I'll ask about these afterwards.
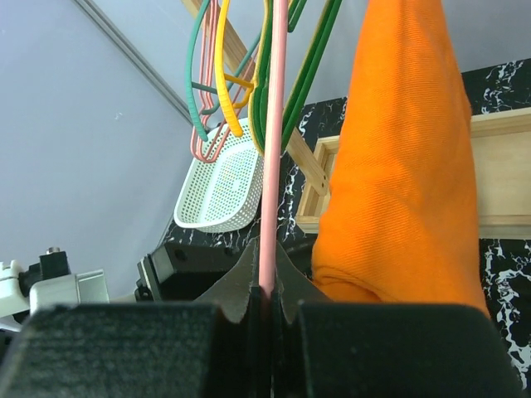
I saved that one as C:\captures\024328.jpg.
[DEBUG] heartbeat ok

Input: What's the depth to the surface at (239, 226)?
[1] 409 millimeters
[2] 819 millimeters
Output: [2] 819 millimeters
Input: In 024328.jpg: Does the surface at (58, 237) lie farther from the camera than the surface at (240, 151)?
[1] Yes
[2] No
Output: [2] No
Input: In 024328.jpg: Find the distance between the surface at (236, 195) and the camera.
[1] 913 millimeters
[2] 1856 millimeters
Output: [1] 913 millimeters
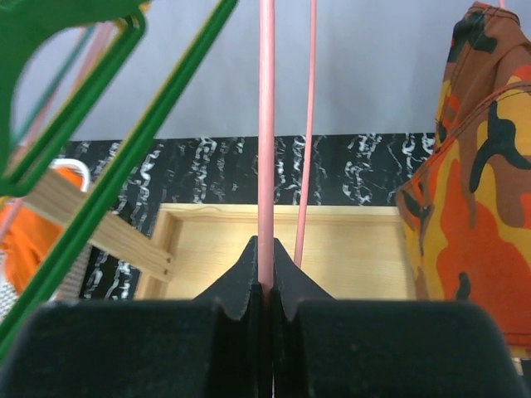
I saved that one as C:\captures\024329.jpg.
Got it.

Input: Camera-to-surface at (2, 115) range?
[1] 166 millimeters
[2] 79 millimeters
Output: [1] 166 millimeters
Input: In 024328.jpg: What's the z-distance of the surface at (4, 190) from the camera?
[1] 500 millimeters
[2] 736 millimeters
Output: [2] 736 millimeters
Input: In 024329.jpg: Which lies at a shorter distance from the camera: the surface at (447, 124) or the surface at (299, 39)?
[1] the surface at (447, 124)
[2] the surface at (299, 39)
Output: [1] the surface at (447, 124)
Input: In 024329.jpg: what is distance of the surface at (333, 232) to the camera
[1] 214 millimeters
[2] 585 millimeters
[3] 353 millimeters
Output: [2] 585 millimeters
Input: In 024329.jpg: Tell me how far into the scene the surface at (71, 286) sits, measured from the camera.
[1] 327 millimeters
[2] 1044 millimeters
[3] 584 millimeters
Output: [3] 584 millimeters
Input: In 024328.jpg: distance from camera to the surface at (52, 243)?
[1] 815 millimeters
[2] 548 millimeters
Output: [1] 815 millimeters
